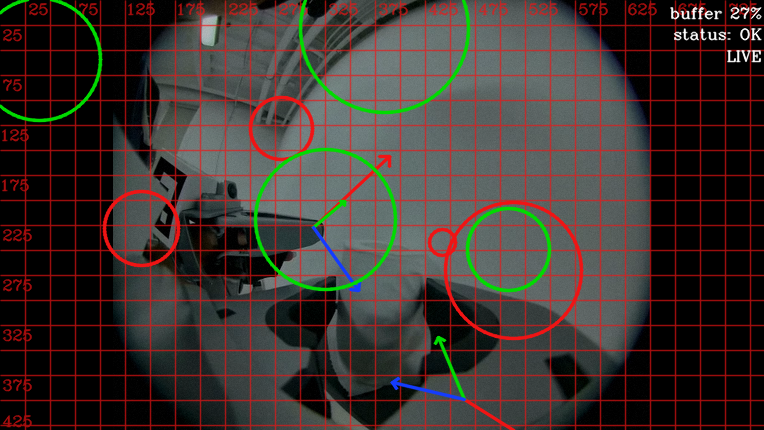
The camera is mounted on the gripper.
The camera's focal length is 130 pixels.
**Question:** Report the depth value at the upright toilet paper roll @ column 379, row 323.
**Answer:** 0.063 m.

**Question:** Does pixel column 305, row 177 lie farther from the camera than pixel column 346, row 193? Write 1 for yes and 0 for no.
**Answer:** 1

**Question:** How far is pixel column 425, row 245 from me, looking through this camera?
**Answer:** 0.118 m.

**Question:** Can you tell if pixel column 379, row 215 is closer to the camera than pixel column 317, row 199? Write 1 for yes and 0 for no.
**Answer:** 1

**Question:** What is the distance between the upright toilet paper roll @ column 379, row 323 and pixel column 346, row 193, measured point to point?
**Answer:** 0.181 m.

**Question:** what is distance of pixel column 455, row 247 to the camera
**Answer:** 0.101 m.

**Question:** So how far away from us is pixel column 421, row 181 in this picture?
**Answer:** 0.128 m.

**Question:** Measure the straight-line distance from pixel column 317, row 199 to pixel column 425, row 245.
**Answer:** 0.251 m.

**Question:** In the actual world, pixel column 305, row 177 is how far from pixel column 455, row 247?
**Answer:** 0.411 m.

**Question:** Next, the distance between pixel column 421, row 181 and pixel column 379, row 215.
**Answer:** 0.064 m.

